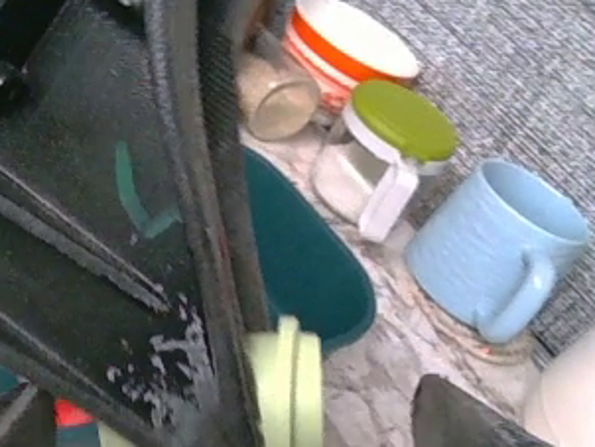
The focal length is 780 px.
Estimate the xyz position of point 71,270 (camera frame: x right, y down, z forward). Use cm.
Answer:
(-3.7, 0.8, 12.4)

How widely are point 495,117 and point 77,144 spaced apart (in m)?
0.541

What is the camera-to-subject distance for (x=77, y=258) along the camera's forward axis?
12.1 centimetres

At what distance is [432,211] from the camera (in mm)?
577

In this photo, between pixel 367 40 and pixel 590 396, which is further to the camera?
pixel 367 40

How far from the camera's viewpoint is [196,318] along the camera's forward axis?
0.123 meters

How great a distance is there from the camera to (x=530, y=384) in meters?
0.524

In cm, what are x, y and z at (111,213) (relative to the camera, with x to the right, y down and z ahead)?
(-3.0, -0.1, 12.4)

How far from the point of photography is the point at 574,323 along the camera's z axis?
1.975 ft

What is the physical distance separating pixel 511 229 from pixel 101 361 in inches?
15.80

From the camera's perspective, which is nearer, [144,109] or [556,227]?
[144,109]

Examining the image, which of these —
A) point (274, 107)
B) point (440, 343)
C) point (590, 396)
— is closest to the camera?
point (590, 396)

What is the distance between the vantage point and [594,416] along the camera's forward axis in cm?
43.4

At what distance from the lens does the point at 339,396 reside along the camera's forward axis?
0.440 metres

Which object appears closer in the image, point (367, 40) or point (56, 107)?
point (56, 107)

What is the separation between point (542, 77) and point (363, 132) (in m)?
0.168

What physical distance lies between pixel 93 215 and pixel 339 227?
438mm

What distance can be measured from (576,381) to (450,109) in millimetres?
271

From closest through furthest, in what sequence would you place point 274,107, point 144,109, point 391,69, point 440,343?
1. point 144,109
2. point 440,343
3. point 274,107
4. point 391,69

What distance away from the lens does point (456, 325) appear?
52.4cm

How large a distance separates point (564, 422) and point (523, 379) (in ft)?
0.250

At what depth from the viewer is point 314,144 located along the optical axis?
60.2 centimetres

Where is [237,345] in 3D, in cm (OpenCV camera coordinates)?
(-1.0, 2.0, 12.3)
